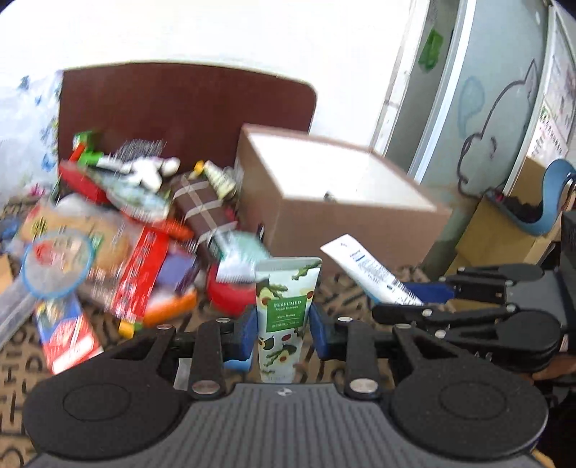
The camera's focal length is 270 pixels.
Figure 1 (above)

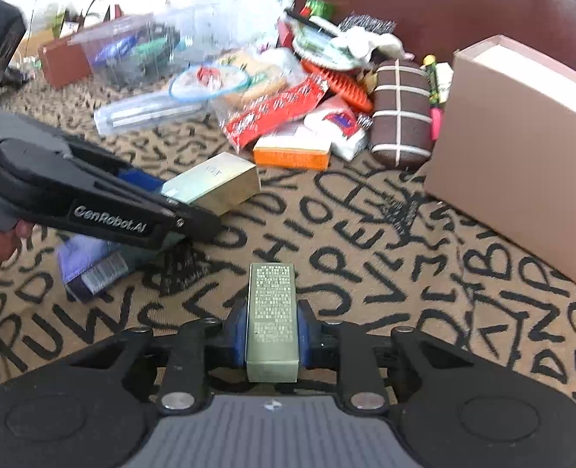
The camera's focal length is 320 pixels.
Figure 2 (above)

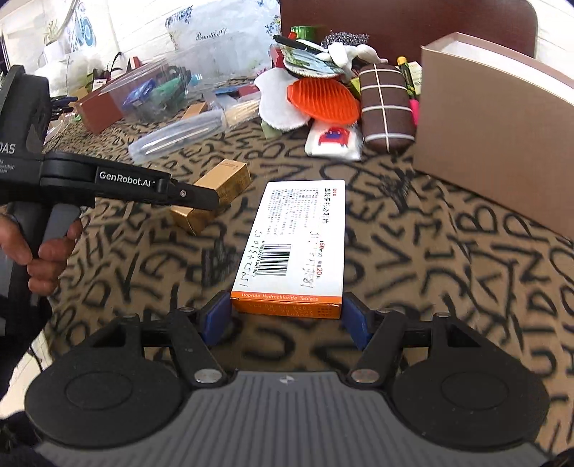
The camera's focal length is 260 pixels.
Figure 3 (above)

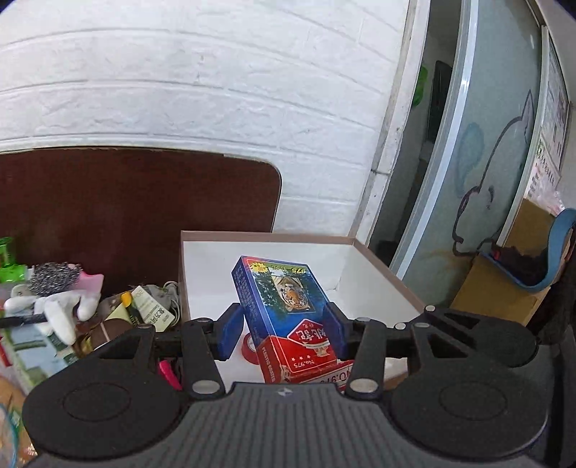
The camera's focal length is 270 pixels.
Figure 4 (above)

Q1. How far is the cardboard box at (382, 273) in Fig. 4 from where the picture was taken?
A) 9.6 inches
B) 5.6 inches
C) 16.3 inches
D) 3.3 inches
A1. C

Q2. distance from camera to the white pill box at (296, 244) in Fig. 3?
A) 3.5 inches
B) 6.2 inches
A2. B

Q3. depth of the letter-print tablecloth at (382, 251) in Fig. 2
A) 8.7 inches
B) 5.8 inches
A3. A

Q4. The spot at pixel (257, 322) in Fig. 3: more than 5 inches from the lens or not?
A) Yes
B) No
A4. A

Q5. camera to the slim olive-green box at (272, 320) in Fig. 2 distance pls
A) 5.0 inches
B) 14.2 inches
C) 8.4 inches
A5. A

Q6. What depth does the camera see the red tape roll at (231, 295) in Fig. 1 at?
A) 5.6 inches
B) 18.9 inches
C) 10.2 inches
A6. C

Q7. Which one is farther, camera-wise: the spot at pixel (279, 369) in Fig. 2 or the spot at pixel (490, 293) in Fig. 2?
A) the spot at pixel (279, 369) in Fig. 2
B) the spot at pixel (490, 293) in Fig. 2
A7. B

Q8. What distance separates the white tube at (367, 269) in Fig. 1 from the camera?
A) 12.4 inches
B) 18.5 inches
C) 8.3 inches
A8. C

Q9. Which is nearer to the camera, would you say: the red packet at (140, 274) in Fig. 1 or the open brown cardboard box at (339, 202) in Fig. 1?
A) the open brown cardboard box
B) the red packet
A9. B

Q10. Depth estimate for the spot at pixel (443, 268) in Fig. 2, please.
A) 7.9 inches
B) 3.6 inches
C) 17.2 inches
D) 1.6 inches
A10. A

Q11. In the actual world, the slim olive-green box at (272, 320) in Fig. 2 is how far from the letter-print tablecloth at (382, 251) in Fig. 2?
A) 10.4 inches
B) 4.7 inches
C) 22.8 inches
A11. B

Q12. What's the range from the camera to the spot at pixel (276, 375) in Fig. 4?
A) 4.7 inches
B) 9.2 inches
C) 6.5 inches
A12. A

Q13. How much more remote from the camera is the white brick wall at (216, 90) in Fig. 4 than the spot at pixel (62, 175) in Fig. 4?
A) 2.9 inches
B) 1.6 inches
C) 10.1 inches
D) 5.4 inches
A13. A

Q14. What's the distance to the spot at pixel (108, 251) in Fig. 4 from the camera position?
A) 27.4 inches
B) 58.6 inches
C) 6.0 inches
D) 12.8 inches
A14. D

